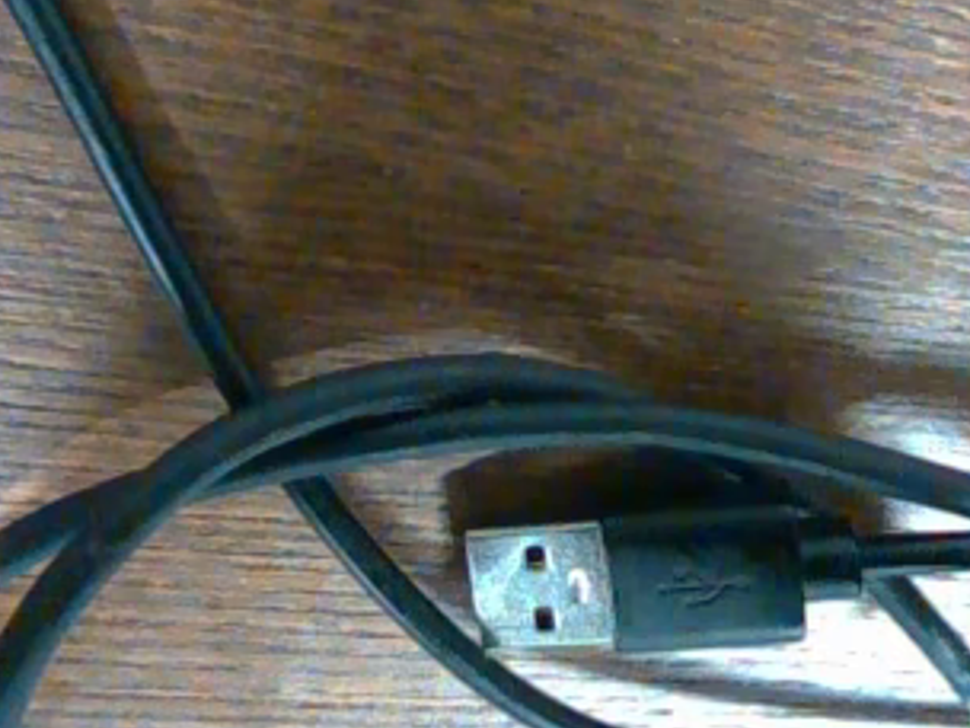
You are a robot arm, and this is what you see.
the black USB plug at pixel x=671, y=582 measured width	1.3 centimeters
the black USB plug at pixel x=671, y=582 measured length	3.1 centimeters
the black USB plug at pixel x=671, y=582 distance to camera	9.5 centimeters
